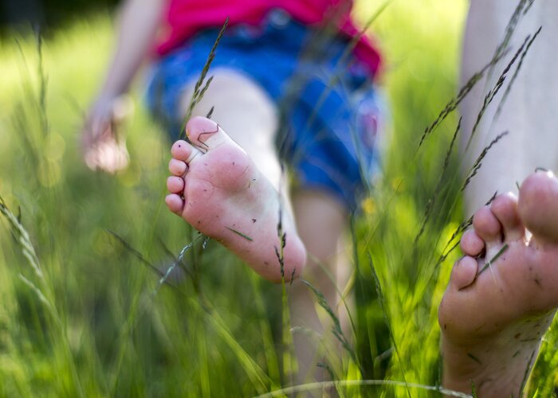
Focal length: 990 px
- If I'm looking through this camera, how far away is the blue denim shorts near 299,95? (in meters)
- 1.30 m
